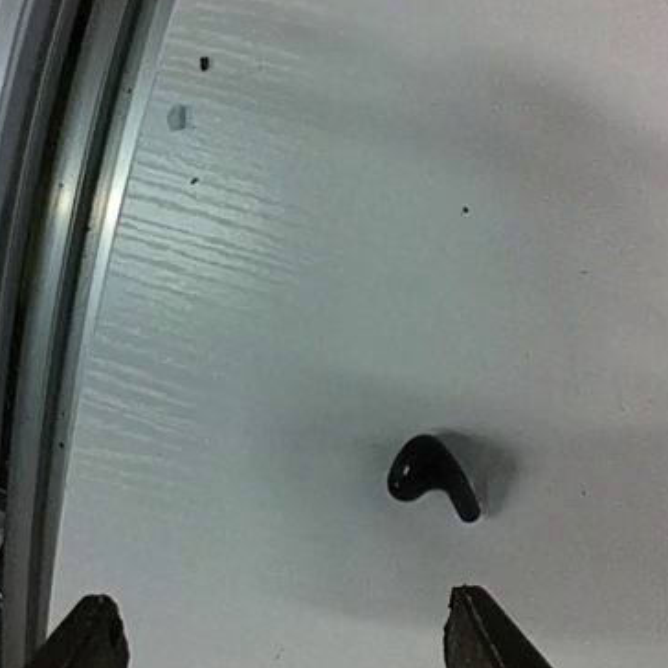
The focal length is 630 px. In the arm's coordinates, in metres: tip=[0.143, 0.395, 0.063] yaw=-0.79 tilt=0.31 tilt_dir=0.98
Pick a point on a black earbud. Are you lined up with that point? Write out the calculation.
Black earbud: at (423, 467)
Where the gripper would land: (299, 461)
Gap right in the picture: about 0.031 m
Gap up in the picture: about 0.002 m
Picture right, in the arm's axes = (cos(yaw), sin(yaw)) = (cos(-0.79), sin(-0.79)) = (0.704, -0.710)
Picture up, in the arm's axes = (-sin(yaw), cos(yaw)) = (0.710, 0.704)
Move = gap right * picture right + gap up * picture up = 0.031 * (0.704, -0.710) + 0.002 * (0.710, 0.704) = (0.023, -0.021) m
New position = tip + move = (0.143, 0.395) + (0.023, -0.021) = (0.166, 0.374) m
Length of the move = sqrt(0.023^2 + (-0.021)^2) = 0.031 m
Lined up (within 0.02 m)? 0.031 >= 0.02, so no
